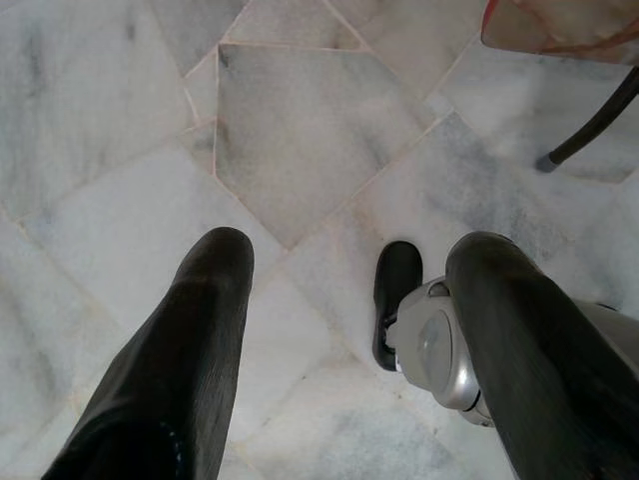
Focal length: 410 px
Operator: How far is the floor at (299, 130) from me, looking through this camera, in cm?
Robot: about 64.4 cm
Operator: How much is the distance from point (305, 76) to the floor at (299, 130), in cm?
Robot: about 8.6 cm
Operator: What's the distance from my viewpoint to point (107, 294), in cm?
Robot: about 66.9 cm
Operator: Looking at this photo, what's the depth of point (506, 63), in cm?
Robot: about 62.4 cm
